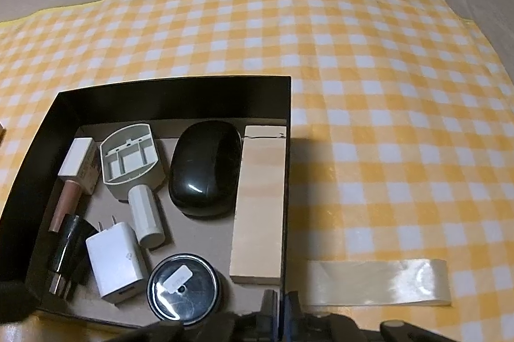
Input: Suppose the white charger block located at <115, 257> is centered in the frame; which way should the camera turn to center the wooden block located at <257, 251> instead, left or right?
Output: Right
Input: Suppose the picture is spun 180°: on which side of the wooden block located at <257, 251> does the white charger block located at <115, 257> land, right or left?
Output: Right
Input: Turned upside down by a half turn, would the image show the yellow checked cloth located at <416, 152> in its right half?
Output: No
